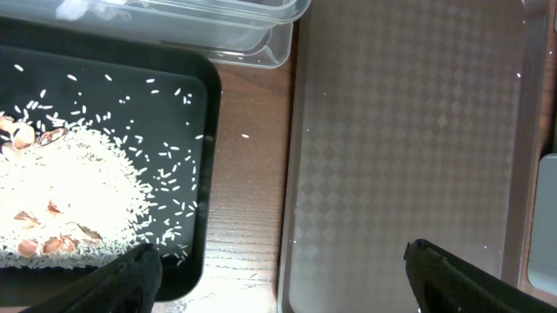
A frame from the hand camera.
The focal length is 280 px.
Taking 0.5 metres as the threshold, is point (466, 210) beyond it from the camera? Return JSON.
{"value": false}
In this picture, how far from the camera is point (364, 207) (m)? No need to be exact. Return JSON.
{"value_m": 0.29}
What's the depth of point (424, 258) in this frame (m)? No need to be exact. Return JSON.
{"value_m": 0.08}
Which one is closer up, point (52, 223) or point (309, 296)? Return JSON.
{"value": "point (52, 223)"}
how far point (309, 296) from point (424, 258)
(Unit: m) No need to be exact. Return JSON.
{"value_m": 0.23}
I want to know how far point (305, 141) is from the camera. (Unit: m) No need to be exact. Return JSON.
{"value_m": 0.27}
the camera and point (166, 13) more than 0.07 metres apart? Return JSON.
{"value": true}
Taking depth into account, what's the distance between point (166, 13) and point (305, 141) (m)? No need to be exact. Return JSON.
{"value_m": 0.15}
